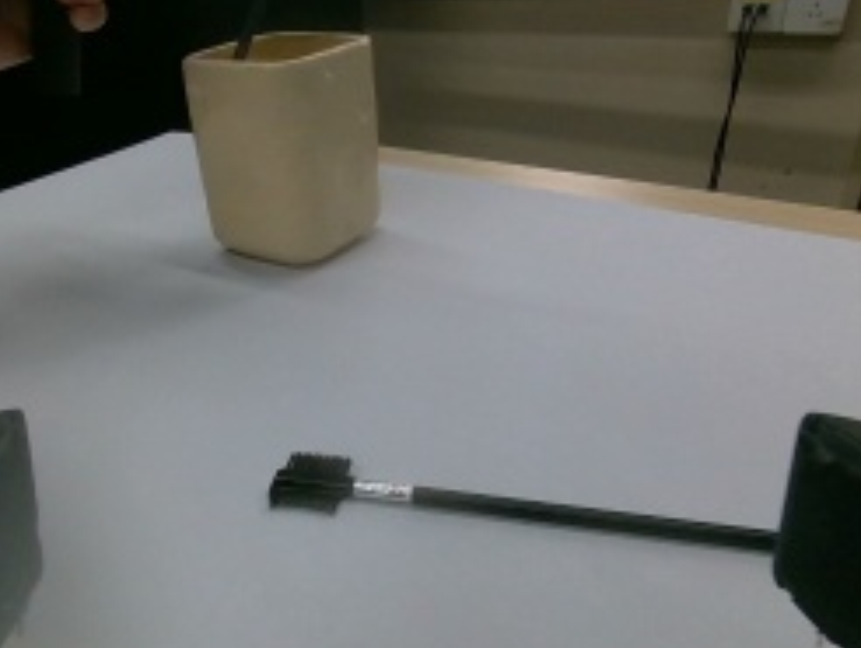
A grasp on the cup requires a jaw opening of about 9.6 cm.
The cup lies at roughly 37.3 cm from the camera.
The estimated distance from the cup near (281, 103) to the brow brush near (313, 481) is 20.3 cm.
